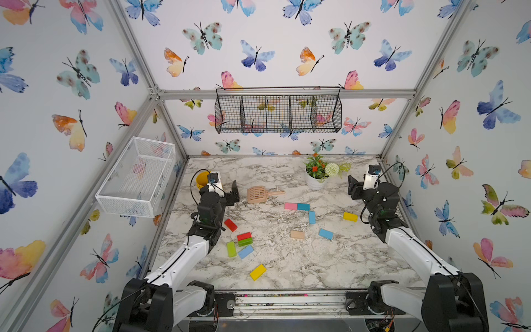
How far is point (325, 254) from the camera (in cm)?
87.5
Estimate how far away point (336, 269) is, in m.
0.840
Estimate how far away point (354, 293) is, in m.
0.775
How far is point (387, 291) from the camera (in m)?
0.624
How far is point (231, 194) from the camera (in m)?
0.734
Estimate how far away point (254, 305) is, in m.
0.763
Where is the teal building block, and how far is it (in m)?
(327, 234), 0.919 m
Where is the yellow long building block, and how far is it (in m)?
(258, 272), 0.826 m
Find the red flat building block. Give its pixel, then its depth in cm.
(246, 235), 92.7 cm
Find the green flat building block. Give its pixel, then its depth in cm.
(248, 241), 87.8 cm
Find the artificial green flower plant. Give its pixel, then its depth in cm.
(316, 169), 96.7 cm
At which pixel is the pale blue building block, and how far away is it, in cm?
(246, 251), 87.6 cm
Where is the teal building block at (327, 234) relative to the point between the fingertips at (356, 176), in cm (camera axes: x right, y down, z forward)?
-9.3, 25.7, 8.3
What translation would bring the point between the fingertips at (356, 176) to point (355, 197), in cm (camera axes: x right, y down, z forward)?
-3.0, 7.9, -6.6
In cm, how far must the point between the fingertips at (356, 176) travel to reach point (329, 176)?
15.2
